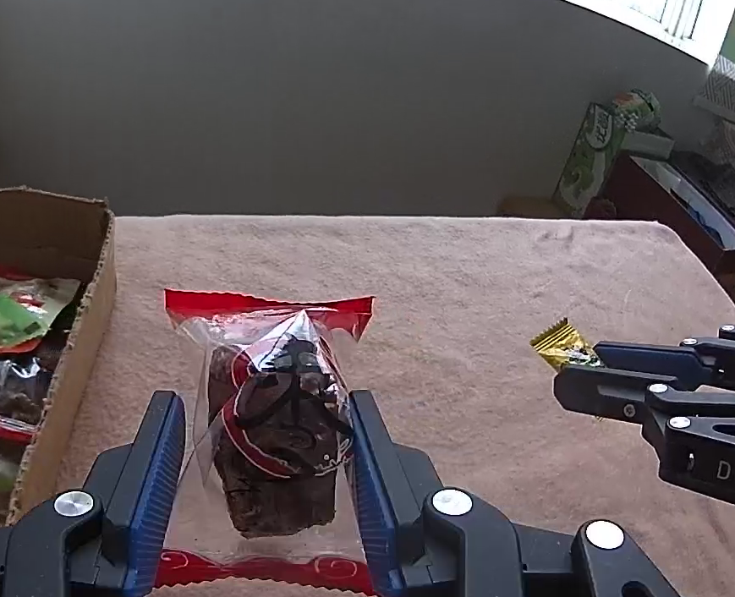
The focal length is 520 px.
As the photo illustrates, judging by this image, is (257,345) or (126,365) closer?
(257,345)

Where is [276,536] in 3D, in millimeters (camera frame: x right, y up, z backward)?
(-18, -52, -104)

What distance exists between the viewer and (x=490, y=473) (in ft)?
0.882

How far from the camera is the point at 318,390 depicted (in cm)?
10.5

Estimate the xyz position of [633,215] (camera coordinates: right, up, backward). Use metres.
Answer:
(0.531, 0.151, -0.919)

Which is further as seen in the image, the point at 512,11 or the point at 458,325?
the point at 512,11

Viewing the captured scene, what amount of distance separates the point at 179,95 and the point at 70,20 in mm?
204

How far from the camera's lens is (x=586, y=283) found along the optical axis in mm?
433

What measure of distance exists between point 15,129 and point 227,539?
788 mm

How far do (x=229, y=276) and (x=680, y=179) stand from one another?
963mm

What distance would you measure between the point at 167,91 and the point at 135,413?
1.992ft

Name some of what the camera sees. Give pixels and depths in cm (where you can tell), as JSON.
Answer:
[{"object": "worktop", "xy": [485, 284], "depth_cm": 39.4}, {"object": "clear packet", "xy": [272, 428]}, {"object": "box", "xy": [86, 334]}]

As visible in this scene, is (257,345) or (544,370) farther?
(544,370)

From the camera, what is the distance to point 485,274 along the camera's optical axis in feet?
1.327

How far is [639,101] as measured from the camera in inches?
35.70

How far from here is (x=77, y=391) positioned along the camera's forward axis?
8.67 inches

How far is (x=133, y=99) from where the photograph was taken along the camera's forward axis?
2.211 feet

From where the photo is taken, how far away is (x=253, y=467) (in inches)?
3.98
